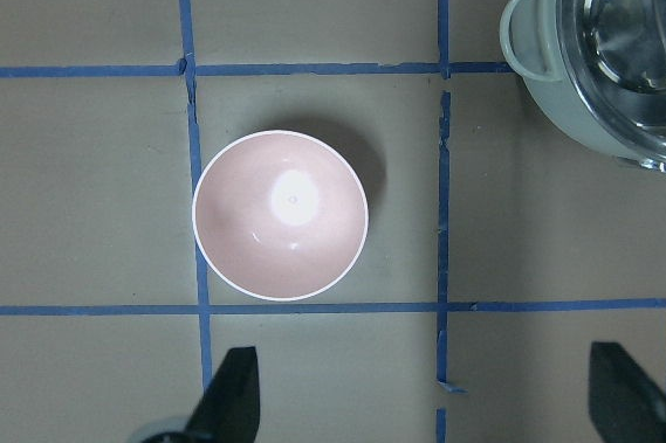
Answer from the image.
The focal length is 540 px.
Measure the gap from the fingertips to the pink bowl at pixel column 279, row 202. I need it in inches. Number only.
15
